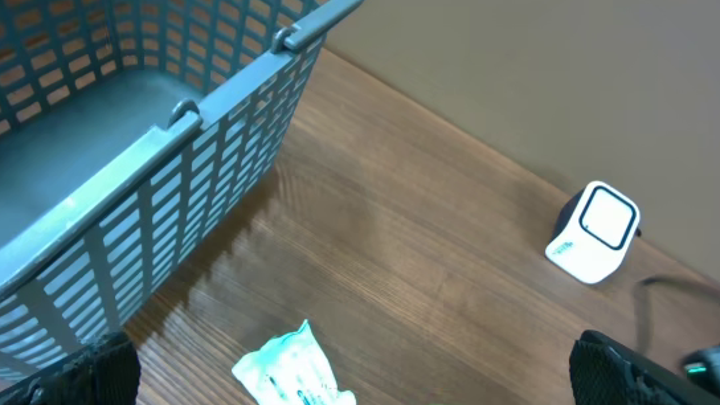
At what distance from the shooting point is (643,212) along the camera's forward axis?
2.307 feet

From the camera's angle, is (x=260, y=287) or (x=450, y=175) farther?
(x=450, y=175)

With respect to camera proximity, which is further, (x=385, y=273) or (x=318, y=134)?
(x=318, y=134)

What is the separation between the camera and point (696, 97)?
1.846ft

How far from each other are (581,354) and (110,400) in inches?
3.86

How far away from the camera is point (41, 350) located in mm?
262

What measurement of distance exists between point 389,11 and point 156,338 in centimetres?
56.0

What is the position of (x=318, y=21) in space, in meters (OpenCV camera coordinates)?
(-0.029, -0.125, 0.297)

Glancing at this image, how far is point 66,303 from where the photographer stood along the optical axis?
24.1cm

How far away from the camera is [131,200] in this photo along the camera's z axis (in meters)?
0.23

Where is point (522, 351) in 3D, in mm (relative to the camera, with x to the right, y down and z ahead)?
(200, 184, 529)

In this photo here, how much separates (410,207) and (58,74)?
0.46 m

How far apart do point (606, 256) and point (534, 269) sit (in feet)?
0.32

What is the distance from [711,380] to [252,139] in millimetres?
455

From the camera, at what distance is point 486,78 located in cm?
67.5

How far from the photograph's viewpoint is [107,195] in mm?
180

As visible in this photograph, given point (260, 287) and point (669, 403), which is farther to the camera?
point (260, 287)

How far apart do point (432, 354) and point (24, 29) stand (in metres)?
0.53

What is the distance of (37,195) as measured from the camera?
43.7 cm

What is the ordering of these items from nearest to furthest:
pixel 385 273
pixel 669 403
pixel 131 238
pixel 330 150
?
pixel 669 403 < pixel 131 238 < pixel 385 273 < pixel 330 150

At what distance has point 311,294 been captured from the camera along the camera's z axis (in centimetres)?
48.7

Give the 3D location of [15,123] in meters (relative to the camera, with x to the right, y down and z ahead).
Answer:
(-0.362, -0.083, 0.445)

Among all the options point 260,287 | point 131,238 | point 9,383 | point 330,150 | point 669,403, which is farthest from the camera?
point 330,150
